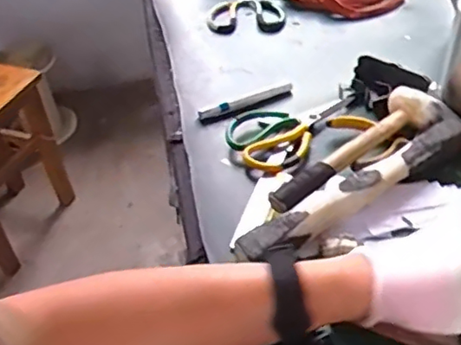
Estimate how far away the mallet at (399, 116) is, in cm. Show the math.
Opposite edges: (269, 201), (438, 100)
Physical size ~ 23.5 cm
Size in pixels = sqrt((438 - 269)**2 + (201 - 100)**2) = 197 px
Focal length ~ 570 px
Distance from the camera = focal length * physical size / size in pixels = 570 * 23.5 / 197 = 68.0 cm
